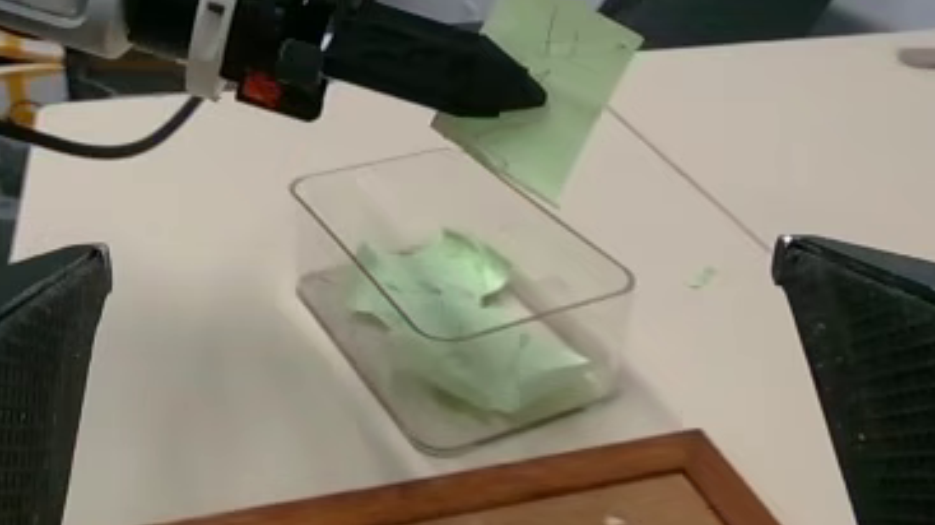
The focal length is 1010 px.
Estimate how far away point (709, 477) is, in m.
0.387
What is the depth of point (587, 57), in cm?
34.0
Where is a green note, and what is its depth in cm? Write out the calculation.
Pixel: (574, 49)
Edge pixels: (491, 167), (580, 1)
Apparent size = √((580 − 491)² + (167 − 1)²) = 188 px
Physical size ≈ 6.4 cm
Depth = focal length × physical size ÷ apparent size = 1010 × 6.4 ÷ 188 = 34.4 cm
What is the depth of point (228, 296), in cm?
52.3
